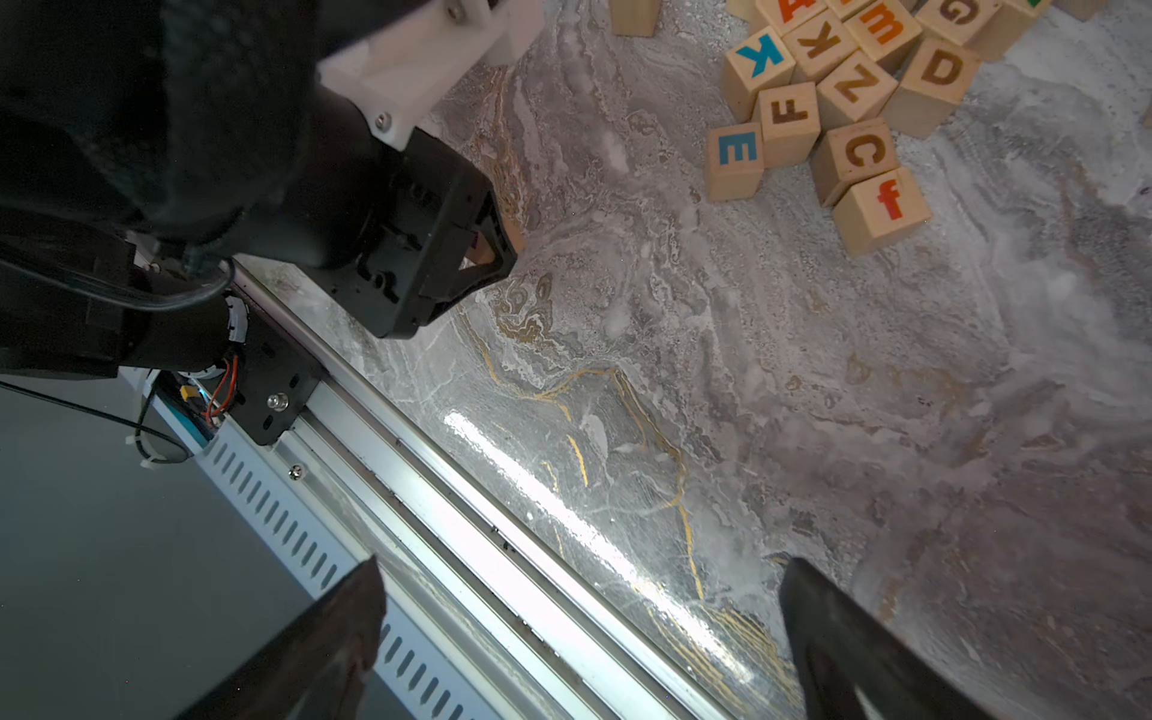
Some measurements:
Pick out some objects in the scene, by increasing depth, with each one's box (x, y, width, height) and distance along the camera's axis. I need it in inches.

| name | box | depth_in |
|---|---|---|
| wooden letter block | [833, 167, 99, 89] | 8.4 |
| wooden letter block | [881, 38, 101, 101] | 8.5 |
| wooden letter block | [810, 119, 90, 89] | 8.7 |
| wooden letter block | [817, 50, 81, 80] | 8.8 |
| wooden letter block | [844, 0, 78, 73] | 8.8 |
| wooden letter block | [754, 83, 67, 86] | 9.0 |
| wooden letter block | [784, 10, 74, 73] | 9.1 |
| wooden letter block | [704, 123, 60, 79] | 9.2 |
| wooden letter block | [720, 27, 76, 95] | 9.3 |

